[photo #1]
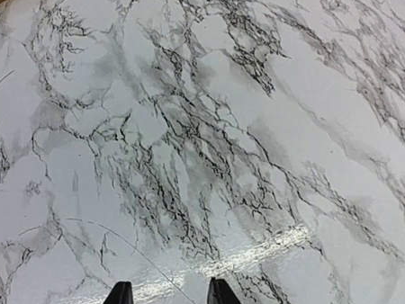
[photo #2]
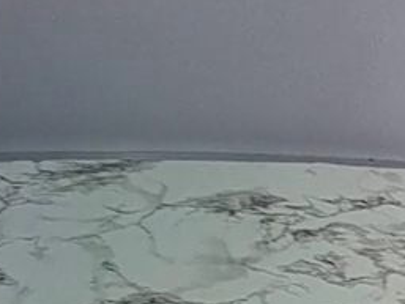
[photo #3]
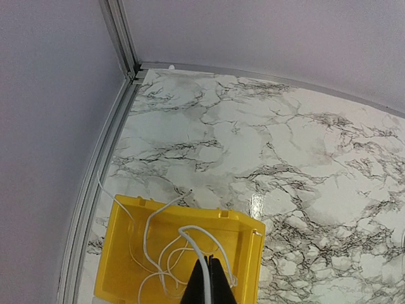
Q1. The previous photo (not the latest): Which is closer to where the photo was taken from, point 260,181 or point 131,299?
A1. Point 131,299

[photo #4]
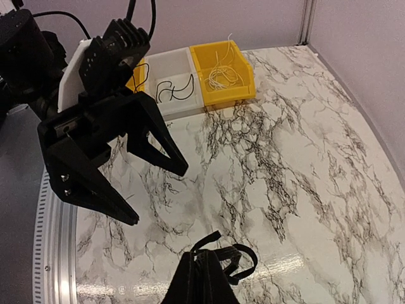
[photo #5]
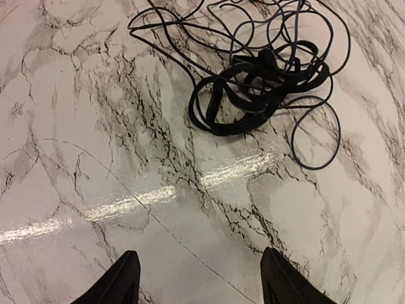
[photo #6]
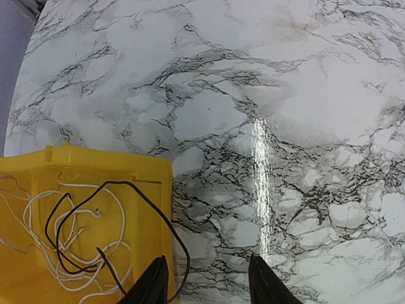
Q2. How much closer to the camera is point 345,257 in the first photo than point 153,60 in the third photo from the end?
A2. 30.3 centimeters

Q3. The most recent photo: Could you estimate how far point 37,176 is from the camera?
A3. 12.6 centimeters

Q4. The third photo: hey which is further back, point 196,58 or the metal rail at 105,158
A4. Point 196,58

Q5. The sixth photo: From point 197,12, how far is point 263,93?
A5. 11.2 centimeters

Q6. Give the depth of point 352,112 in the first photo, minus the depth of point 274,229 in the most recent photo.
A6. 13.2 centimeters

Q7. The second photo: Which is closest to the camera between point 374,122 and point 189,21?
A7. Point 189,21

